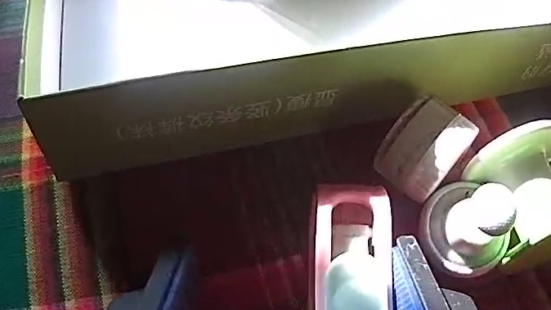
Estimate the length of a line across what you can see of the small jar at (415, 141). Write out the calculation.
Physical size ≈ 1.9 cm
Opposite edges: (393, 124), (451, 170)
Apparent size = √((451 − 393)² + (170 − 124)²) = 74 px
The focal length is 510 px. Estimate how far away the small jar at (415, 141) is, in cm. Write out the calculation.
Depth = focal length × physical size / apparent size = 510 × 1.9 / 74 = 13.1 cm
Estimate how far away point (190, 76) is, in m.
0.115
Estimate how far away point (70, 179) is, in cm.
13.2
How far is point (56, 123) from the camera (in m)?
0.113
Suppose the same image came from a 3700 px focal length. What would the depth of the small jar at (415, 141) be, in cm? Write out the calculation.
Depth = focal length × physical size / apparent size = 3700 × 1.9 / 74 = 95.0 cm
